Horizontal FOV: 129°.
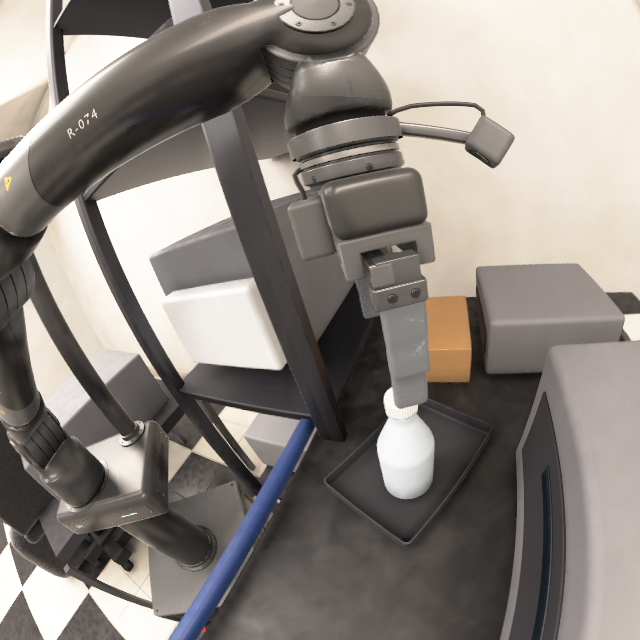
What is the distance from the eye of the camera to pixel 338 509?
0.343 m

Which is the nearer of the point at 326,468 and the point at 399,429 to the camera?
the point at 399,429

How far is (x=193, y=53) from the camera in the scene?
8.9 cm

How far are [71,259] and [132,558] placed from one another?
9.404 feet

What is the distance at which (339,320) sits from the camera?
0.712m

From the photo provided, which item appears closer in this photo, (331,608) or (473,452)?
(331,608)

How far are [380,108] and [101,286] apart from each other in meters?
2.931

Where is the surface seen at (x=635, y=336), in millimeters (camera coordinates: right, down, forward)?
(697, 36, 348)

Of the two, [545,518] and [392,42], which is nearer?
[545,518]

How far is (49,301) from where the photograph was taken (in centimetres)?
40.2

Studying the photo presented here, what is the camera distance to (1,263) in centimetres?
13.5

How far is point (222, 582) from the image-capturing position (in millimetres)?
237

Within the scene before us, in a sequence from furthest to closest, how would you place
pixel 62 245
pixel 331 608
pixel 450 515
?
pixel 62 245
pixel 450 515
pixel 331 608

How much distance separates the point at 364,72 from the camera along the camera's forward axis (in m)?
0.102

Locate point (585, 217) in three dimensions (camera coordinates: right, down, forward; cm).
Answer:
(96.0, -37.1, 66.4)

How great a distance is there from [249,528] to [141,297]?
6.949 feet

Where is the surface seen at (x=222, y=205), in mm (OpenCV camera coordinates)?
(-461, -542, 1222)

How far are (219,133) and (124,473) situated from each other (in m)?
0.674

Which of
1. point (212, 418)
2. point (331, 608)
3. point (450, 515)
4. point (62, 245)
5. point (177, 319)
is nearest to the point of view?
point (331, 608)

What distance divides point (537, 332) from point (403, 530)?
36.8 cm

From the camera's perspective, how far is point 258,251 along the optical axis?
306 mm

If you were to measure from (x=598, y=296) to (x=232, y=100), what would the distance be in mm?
623

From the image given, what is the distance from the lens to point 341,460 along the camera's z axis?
1.373 ft
